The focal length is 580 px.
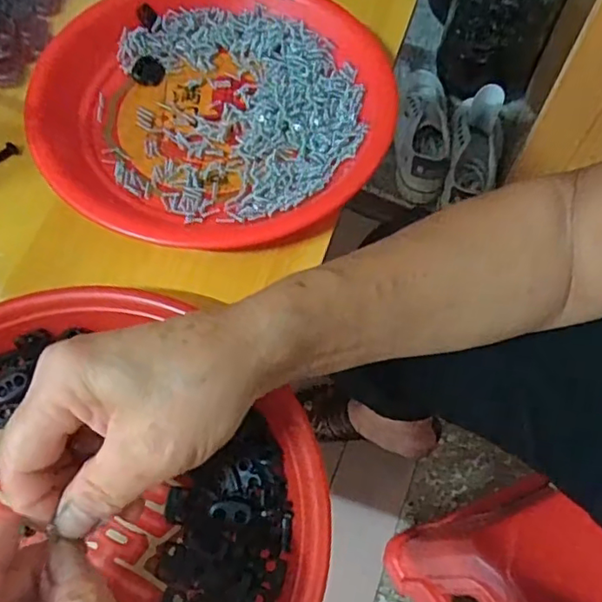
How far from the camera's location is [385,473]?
0.81 meters

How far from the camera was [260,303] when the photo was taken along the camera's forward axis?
0.23 metres

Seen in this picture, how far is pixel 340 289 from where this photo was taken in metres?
0.25

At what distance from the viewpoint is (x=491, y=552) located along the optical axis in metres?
0.49

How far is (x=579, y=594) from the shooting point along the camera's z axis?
449 mm

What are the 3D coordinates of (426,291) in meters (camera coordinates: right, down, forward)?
(0.058, -0.004, 0.275)

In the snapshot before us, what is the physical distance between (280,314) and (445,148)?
0.82 m

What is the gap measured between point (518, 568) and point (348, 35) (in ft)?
1.42

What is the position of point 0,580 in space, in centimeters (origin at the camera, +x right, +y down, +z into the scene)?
(-10.3, 9.6, 19.0)

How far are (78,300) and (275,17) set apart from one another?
25.6 cm

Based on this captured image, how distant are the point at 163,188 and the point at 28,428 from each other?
20.6 cm

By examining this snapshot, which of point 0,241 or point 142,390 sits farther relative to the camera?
point 0,241

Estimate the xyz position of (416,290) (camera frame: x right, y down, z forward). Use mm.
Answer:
(53, -4, 273)

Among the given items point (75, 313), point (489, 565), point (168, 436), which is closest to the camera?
point (168, 436)

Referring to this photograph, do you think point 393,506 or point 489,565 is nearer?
point 489,565

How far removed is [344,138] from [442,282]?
149 millimetres

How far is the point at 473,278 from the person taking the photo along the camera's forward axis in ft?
0.93

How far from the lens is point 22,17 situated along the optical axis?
0.43 meters

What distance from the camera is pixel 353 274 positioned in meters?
0.26

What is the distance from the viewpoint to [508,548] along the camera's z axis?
0.48 meters

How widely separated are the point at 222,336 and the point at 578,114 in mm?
634

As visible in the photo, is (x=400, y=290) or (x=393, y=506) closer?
(x=400, y=290)

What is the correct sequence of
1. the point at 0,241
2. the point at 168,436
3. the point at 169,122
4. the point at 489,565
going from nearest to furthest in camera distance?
the point at 168,436 → the point at 0,241 → the point at 169,122 → the point at 489,565
